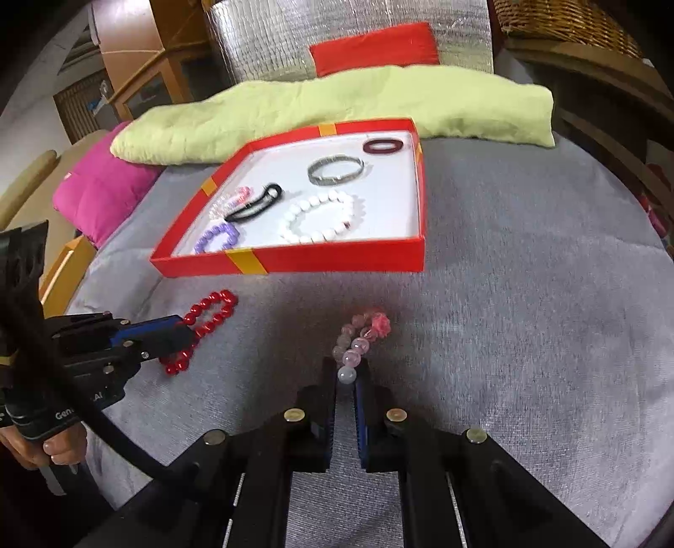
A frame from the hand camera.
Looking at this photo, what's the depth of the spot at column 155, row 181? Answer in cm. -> It's roughly 45.0 cm from the lens.
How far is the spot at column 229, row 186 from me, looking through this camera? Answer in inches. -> Approximately 12.4 in.
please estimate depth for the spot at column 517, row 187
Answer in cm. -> Roughly 21.2 cm.
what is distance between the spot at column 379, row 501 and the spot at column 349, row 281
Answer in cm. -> I'd say 13.3 cm.
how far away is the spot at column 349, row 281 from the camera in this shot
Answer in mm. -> 173 mm or so.
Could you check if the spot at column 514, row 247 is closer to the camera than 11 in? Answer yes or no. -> yes
